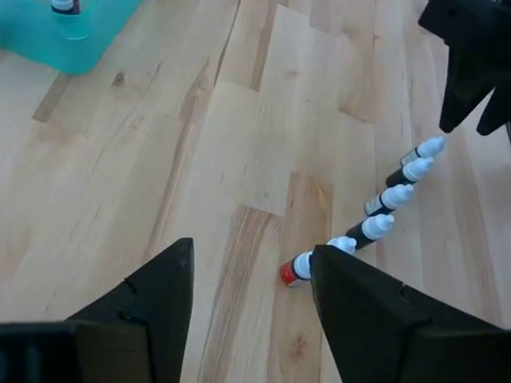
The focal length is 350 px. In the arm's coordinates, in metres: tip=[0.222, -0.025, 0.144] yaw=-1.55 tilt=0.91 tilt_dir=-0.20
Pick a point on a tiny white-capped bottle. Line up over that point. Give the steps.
Tiny white-capped bottle: at (430, 148)
Going straight down, the gripper lands at: (180, 329)
Gap right in the picture ≈ 0.217 m
Gap up in the picture ≈ 0.164 m
Picture right, in the arm's axes = (cos(yaw), sin(yaw)) = (cos(-1.55), sin(-1.55)) = (0.021, -1.000)
Picture up, in the arm's axes = (-sin(yaw), cos(yaw)) = (1.000, 0.021)
Move = gap right * picture right + gap up * picture up = 0.217 * (0.021, -1.000) + 0.164 * (1.000, 0.021) = (0.169, -0.214) m
Goal = tip + move = (0.222, -0.025) + (0.169, -0.214) = (0.391, -0.239) m
Length of the move = sqrt(0.169^2 + (-0.214)^2) = 0.273 m
Lined up before moving (within 0.02 m)? 0.273 >= 0.02, so no
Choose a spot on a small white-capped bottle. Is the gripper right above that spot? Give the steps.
Small white-capped bottle: at (296, 269)
Going straight down, the gripper lands at: (180, 329)
Gap right in the picture ≈ 0.075 m
Gap up in the picture ≈ 0.039 m
Picture right, in the arm's axes = (cos(yaw), sin(yaw)) = (cos(-1.55), sin(-1.55)) = (0.021, -1.000)
Picture up, in the arm's axes = (-sin(yaw), cos(yaw)) = (1.000, 0.021)
Move = gap right * picture right + gap up * picture up = 0.075 * (0.021, -1.000) + 0.039 * (1.000, 0.021) = (0.041, -0.074) m
Goal = tip + move = (0.222, -0.025) + (0.041, -0.074) = (0.263, -0.099) m
Length of the move = sqrt(0.041^2 + (-0.074)^2) = 0.085 m
Lined up (within 0.02 m)? 0.085 >= 0.02, so no
